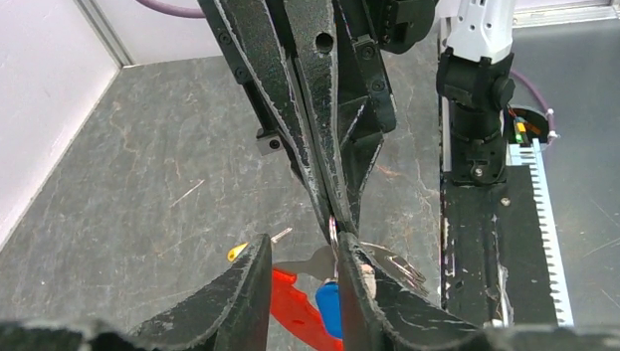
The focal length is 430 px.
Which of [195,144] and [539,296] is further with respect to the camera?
[195,144]

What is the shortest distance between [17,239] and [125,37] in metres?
0.510

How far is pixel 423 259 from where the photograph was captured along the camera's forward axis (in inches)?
20.74

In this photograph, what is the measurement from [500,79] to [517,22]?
33.5cm

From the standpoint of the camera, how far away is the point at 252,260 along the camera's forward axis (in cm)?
11.6

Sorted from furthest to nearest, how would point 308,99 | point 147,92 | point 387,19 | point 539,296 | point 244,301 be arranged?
point 147,92 > point 539,296 > point 387,19 > point 308,99 > point 244,301

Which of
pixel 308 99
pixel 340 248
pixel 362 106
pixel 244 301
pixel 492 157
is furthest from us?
pixel 492 157

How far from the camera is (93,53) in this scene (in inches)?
37.55

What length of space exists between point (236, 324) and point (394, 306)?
3.1 cm

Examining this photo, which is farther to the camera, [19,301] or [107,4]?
[107,4]

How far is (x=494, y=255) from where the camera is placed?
1.670 ft

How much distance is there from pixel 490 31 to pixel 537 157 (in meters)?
0.204

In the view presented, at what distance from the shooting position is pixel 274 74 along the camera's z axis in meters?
0.181

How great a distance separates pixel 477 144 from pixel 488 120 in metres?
0.039

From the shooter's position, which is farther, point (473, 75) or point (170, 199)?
point (170, 199)

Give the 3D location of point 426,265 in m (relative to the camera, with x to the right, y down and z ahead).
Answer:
(0.141, 0.110, 0.520)

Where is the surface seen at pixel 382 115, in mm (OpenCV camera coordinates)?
(37, -30, 221)

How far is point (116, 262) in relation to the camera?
633 millimetres

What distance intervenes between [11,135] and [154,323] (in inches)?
33.85

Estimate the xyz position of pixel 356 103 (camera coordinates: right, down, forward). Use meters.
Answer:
(0.023, -0.035, 0.211)

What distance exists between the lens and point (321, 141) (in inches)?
6.74

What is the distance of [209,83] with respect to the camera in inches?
34.52

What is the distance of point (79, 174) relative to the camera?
78.5 cm
